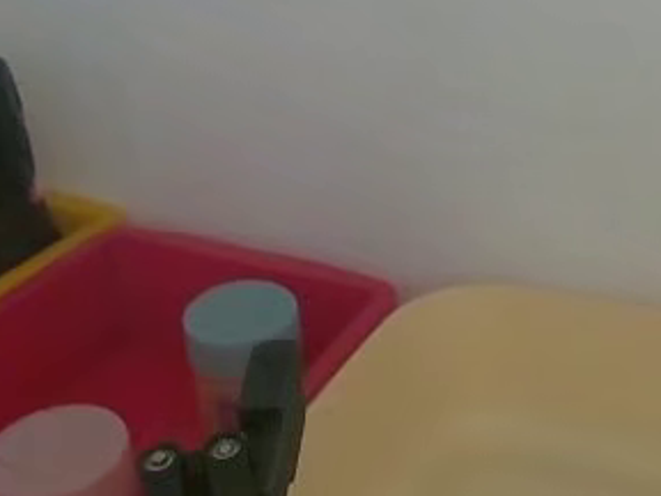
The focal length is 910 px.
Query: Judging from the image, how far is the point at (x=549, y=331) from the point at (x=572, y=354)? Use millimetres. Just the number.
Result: 15
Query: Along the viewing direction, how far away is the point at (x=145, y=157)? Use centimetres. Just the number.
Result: 52.0
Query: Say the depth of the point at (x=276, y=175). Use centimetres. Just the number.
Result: 48.3
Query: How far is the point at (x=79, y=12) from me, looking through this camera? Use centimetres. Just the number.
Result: 49.9
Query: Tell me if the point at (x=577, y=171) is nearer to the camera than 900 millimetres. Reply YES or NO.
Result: YES.
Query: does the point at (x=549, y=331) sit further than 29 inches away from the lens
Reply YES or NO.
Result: NO.
